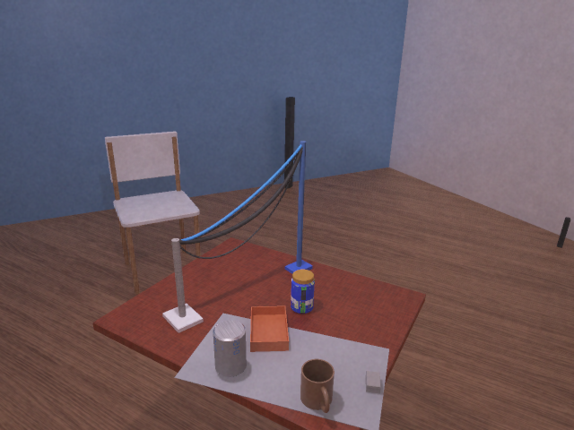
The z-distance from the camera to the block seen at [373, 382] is 93.7 cm.
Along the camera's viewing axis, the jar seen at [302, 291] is 116.3 cm out.
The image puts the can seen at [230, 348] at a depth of 93.3 cm.
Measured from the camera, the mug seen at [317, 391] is 86.9 cm away.
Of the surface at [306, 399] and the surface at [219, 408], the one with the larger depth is the surface at [219, 408].
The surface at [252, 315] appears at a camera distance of 117.9 cm.
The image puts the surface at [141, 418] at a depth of 167.4 cm.
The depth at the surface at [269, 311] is 118.0 cm.
